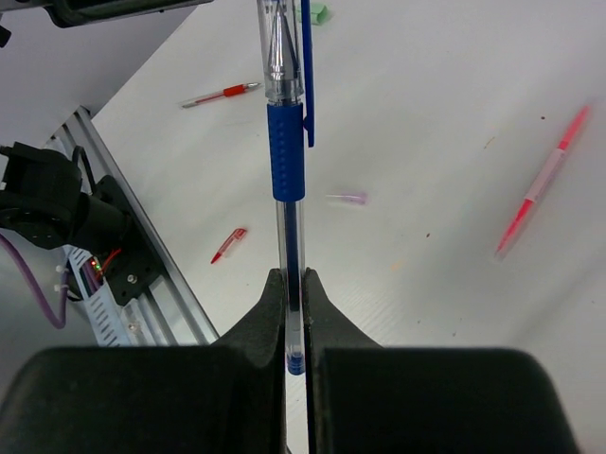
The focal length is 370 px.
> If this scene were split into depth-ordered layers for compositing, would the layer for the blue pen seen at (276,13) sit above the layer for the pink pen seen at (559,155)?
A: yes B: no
A
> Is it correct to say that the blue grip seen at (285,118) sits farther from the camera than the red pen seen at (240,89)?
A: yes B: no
B
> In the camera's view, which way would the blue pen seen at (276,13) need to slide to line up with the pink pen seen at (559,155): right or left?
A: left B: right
B
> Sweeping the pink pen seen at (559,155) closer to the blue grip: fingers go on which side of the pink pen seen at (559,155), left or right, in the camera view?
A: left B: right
B
